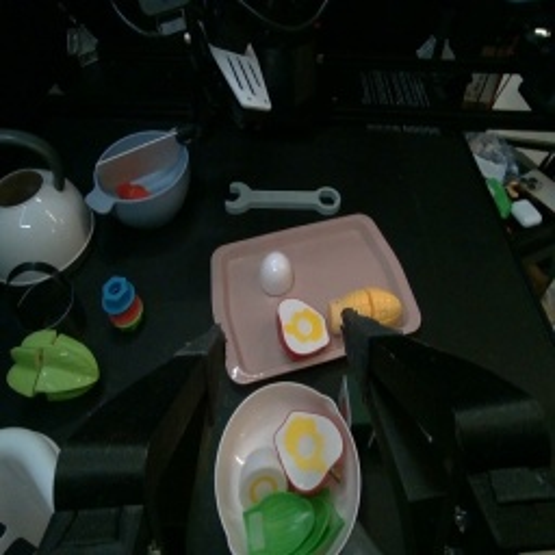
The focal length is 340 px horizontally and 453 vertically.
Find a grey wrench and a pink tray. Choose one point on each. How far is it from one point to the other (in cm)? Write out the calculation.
Grey wrench: at (282, 200), depth ≈ 48.5 cm
Pink tray: at (246, 308), depth ≈ 39.9 cm
Offset across the image ≈ 11.9 cm
Depth offset = 48.5 − 39.9 = 8.6 cm
Distance = √(offset across the image² + depth offset²) = √(11.9² + 8.6²) = 14.7 cm
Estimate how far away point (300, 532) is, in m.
0.238
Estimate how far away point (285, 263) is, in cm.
40.2
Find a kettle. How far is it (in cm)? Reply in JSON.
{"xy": [33, 207], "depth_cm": 39.0}
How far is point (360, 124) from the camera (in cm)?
59.4
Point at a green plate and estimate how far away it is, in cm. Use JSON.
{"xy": [280, 523], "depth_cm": 24.3}
